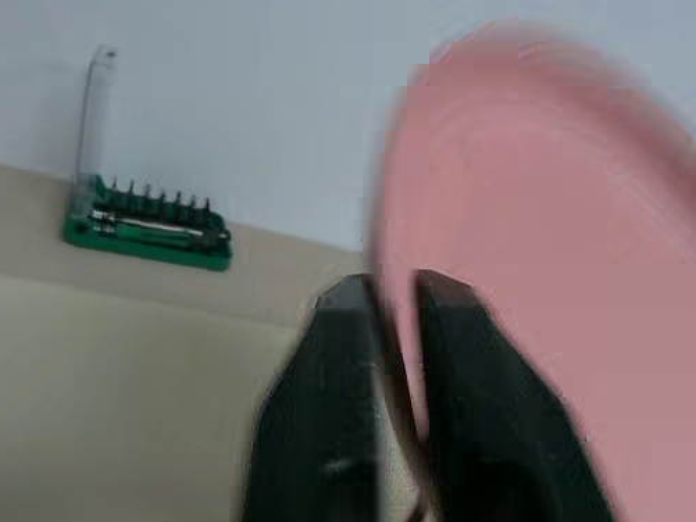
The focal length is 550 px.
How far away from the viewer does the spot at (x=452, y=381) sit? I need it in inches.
Somewhere near 2.7 in.

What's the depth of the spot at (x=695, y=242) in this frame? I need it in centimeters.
Roughly 20.8 cm from the viewpoint.

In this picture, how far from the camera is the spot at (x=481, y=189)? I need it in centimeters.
Roughly 15.4 cm from the viewpoint.

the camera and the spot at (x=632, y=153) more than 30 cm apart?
no

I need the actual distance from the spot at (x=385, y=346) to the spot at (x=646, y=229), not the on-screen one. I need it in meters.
About 0.152 m apart.

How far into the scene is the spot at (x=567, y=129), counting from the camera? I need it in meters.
I'd estimate 0.188 m.

